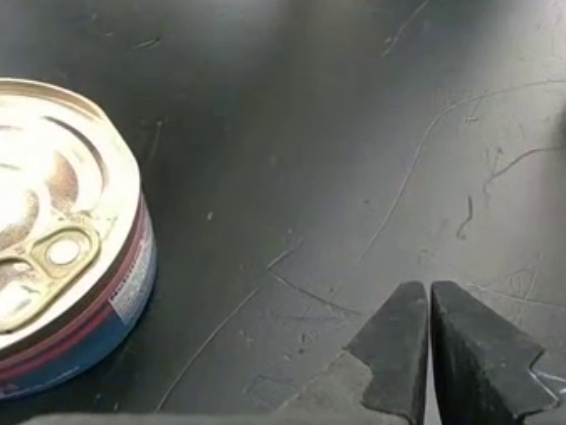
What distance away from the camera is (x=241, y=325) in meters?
0.175

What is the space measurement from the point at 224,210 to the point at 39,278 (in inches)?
2.73

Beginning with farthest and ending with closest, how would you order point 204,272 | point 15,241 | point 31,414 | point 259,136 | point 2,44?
point 2,44, point 259,136, point 204,272, point 31,414, point 15,241

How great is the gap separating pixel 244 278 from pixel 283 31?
11.8cm

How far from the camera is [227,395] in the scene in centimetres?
16.4

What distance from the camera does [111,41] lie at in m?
0.238

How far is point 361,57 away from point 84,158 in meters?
0.128

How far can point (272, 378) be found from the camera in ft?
0.543

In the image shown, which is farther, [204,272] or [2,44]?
[2,44]

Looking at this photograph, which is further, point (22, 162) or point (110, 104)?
point (110, 104)

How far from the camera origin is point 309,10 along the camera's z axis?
24.9cm

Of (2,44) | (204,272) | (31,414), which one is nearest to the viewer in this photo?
(31,414)

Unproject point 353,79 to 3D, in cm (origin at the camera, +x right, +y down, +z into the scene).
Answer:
(3.0, -5.6, 22.8)

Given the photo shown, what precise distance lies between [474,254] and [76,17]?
0.625ft

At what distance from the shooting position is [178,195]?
199mm

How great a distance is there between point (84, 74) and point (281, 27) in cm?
8.2

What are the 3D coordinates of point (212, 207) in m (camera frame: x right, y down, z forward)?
(-0.024, -0.002, 0.197)

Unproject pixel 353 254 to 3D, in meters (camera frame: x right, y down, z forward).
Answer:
(0.025, 0.014, 0.186)

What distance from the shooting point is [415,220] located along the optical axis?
0.192 m

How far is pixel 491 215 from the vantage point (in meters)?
0.193

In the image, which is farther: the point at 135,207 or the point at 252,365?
the point at 252,365

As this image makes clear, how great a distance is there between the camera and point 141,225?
0.157 metres
